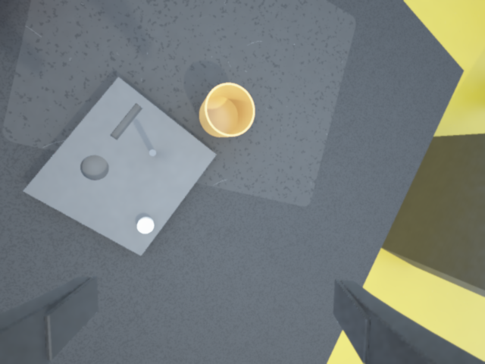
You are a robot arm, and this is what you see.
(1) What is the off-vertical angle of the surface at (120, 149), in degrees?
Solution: 90
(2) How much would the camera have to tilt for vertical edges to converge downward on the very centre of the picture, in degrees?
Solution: 20
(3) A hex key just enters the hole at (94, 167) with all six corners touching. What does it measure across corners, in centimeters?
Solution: 2.7
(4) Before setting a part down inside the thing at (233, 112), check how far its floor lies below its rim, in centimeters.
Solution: 4.8
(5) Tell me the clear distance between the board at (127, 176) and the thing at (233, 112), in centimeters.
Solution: 1.7
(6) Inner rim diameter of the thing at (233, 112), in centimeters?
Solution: 5.4
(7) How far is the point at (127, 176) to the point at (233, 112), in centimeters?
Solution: 15.2
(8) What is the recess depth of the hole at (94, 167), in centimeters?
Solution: 0.8
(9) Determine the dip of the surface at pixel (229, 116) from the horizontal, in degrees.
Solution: 0
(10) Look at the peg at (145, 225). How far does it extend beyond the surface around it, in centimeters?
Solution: 0.8
